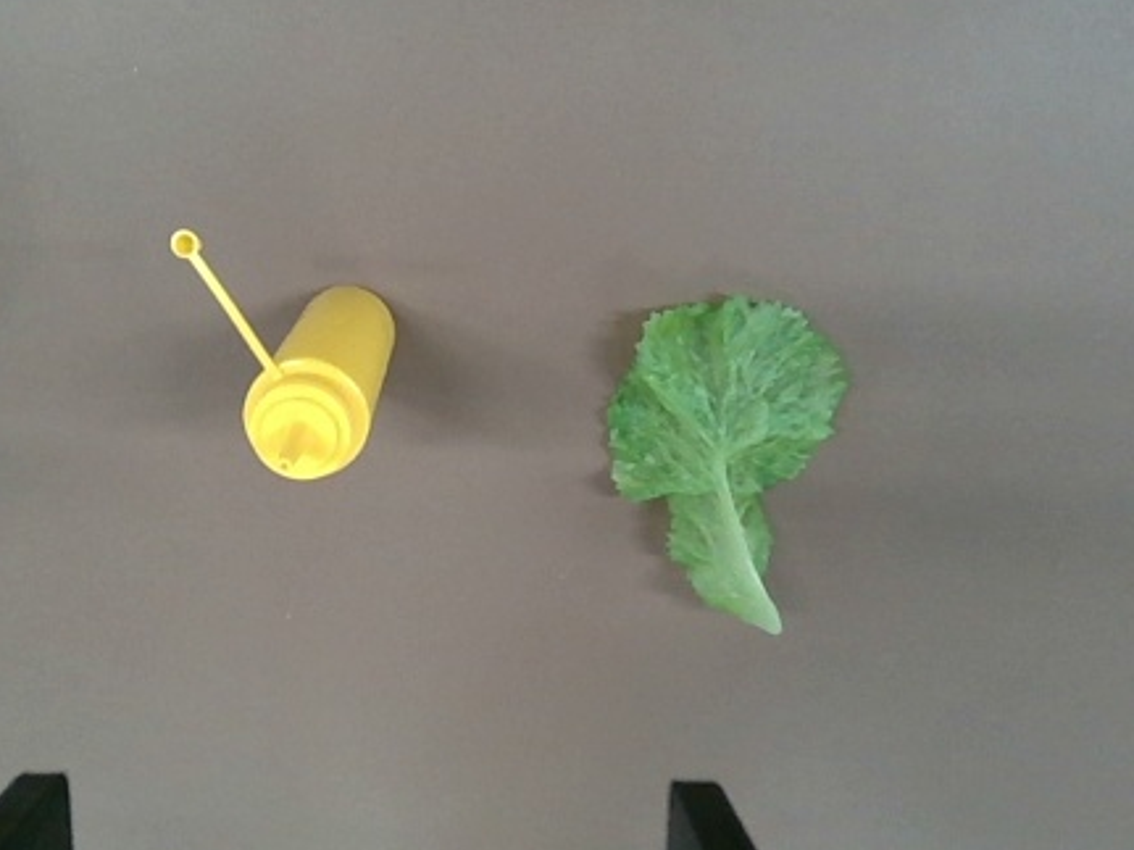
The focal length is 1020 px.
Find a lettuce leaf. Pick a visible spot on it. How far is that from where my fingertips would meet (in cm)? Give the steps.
Where the fingertips would meet: at (379, 804), depth ≈ 16.4 cm
Lettuce leaf: at (722, 409), depth ≈ 50.1 cm
Forward = object depth - fingertip depth = 50.1 - 16.4 = 33.7 cm
Right of the fingertips ≈ 14.6 cm
Down from the fingertips ≈ -7.2 cm
Distance = sqrt(forward^2 + right^2 + down^2) = sqrt(33.7^2 + 14.6^2 + (-7.2)^2) = 37.4 cm
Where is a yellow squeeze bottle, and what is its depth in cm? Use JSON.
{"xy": [309, 414], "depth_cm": 37.0}
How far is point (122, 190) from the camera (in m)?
0.494
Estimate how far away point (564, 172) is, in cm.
48.6
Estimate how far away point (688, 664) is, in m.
0.574
